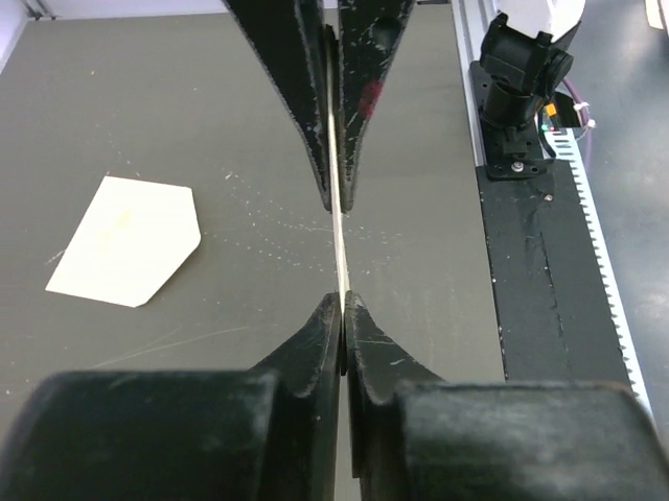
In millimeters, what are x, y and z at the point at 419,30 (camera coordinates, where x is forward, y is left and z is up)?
(622, -123, 339)

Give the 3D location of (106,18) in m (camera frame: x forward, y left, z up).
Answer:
(0.681, 0.394, 0.394)

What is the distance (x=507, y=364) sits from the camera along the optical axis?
403 millimetres

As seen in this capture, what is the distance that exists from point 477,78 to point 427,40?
111 mm

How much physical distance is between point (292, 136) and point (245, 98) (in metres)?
0.102

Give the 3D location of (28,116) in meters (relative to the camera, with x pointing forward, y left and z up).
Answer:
(0.593, 0.457, 0.198)

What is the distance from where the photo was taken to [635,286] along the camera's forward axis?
1.395ft

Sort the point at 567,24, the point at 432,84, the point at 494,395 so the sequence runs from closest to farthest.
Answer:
the point at 494,395 < the point at 567,24 < the point at 432,84

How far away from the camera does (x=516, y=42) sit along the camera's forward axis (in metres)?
0.399

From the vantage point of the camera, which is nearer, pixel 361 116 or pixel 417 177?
pixel 361 116

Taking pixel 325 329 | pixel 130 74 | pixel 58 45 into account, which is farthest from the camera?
pixel 58 45

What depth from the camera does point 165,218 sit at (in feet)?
1.639

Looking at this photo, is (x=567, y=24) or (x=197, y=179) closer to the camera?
(x=567, y=24)

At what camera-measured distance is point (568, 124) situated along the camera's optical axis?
52.7 centimetres

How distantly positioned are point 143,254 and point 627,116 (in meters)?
0.633

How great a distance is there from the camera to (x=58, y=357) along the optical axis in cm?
43.4

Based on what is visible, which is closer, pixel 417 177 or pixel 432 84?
pixel 417 177

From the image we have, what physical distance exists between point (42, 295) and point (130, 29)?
18.11 inches

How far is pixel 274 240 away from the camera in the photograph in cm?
48.0

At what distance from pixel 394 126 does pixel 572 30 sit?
0.221 m

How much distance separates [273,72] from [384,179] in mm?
403

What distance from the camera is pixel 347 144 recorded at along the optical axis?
136 mm

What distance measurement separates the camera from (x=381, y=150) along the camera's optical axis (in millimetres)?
527
